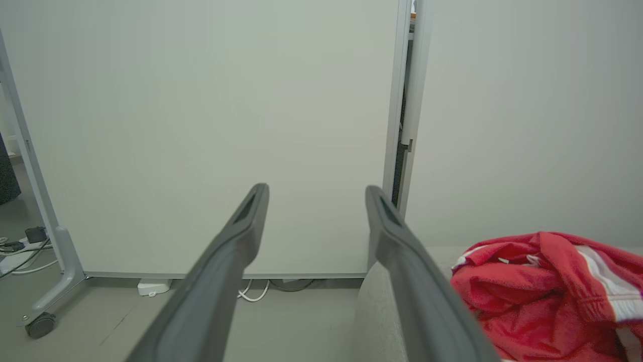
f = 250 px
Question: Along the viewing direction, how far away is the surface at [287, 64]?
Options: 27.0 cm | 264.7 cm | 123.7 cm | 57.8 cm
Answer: 57.8 cm

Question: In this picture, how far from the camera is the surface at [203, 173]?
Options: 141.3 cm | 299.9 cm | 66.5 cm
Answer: 66.5 cm

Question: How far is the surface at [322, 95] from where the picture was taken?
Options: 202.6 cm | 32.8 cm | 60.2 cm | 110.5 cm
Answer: 60.2 cm

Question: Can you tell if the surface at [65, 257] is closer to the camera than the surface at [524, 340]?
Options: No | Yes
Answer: No

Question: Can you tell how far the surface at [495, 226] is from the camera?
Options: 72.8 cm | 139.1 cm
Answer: 72.8 cm

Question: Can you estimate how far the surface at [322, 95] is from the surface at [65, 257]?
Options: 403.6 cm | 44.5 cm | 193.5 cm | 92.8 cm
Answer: 92.8 cm

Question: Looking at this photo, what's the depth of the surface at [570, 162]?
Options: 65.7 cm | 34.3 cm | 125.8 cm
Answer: 65.7 cm

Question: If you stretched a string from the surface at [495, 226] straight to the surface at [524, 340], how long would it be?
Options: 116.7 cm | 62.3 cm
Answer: 62.3 cm

